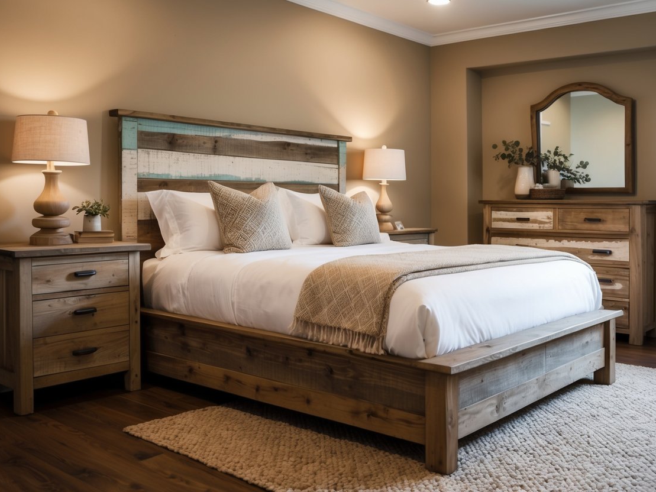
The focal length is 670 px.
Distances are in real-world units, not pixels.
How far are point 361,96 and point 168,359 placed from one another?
9.27ft

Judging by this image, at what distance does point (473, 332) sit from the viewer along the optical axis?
2546mm

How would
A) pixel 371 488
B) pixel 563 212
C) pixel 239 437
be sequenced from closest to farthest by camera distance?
pixel 371 488, pixel 239 437, pixel 563 212

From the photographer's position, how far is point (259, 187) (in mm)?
4104

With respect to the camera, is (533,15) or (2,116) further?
(533,15)

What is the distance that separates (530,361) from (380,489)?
0.99m

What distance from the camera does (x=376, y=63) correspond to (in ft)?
17.8

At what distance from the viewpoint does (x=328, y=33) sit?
4973 mm

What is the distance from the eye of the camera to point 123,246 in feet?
10.5

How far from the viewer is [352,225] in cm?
408

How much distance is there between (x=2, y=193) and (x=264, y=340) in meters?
1.50

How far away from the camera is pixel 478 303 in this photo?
102 inches

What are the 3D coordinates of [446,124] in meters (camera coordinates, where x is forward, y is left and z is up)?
(5.90, -1.04, 1.06)

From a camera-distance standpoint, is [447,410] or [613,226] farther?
[613,226]

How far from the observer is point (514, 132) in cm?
576

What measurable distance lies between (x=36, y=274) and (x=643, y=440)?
2594 mm

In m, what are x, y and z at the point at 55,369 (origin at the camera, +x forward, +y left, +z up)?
(3.02, 1.23, -0.56)

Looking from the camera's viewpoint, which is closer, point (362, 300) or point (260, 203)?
point (362, 300)

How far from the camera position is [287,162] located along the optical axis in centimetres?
456

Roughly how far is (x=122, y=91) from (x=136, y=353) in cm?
145

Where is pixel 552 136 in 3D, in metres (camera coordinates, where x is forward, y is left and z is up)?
(5.46, -1.81, 0.88)

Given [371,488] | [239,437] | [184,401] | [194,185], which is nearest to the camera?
[371,488]

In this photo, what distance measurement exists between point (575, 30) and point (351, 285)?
3649 mm
